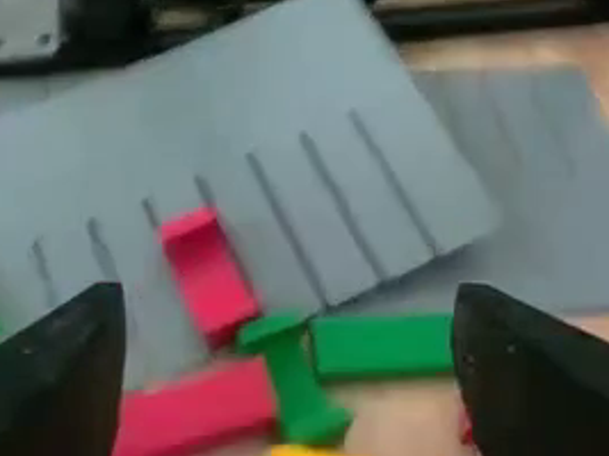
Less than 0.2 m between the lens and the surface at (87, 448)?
yep

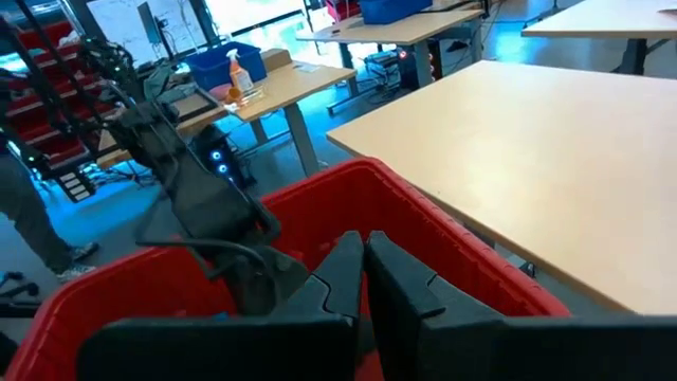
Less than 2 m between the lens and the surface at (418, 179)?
yep

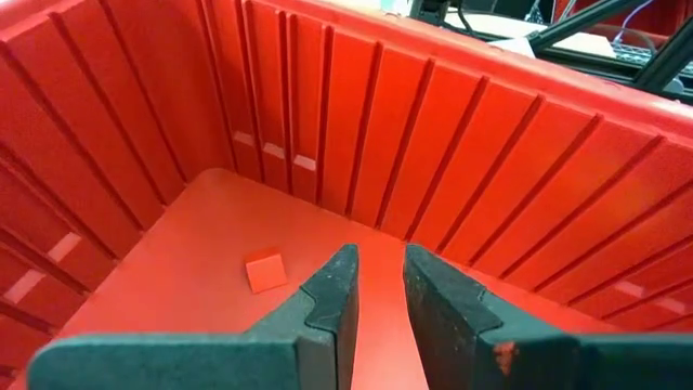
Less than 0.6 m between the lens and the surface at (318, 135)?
yep

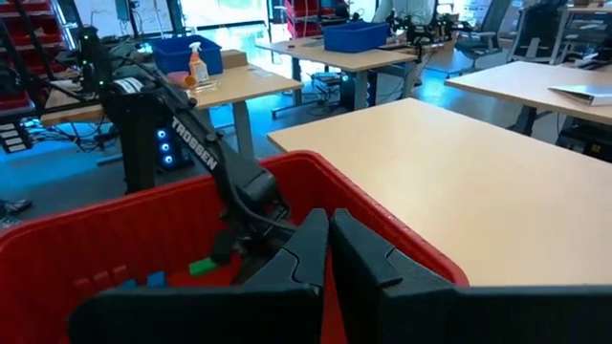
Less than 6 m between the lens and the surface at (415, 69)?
yep

